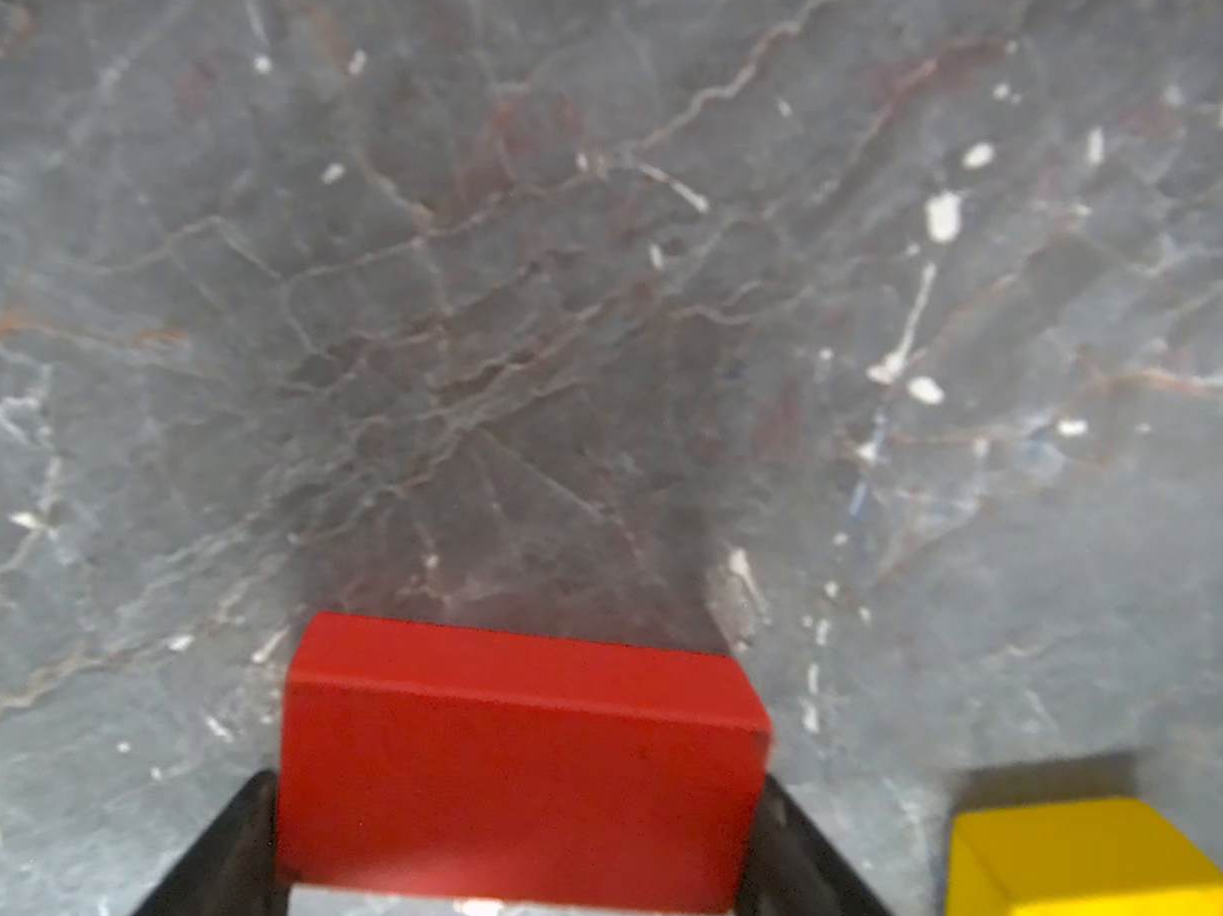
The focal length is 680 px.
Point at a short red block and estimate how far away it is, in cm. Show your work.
Location: (493, 763)
Opposite edges: (282, 743), (757, 796)
Size in pixels = √((757 - 282)² + (796 - 743)²) = 478 px
True size ≈ 5.9 cm
Distance = focal length · true size / size in pixels = 680 · 5.9 / 478 = 8.4 cm
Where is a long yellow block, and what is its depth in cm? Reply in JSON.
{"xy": [1088, 905], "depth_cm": 9.2}
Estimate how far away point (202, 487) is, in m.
0.088
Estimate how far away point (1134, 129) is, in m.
0.081
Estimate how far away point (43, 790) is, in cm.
9.9
